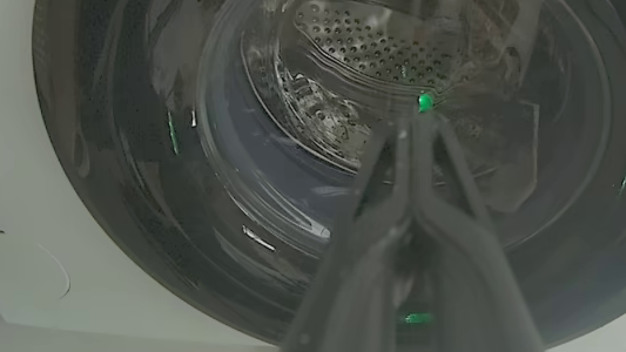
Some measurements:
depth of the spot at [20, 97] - 51.6 centimetres
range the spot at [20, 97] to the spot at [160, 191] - 14.2 centimetres
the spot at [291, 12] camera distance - 44.0 centimetres
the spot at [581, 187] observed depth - 44.0 centimetres
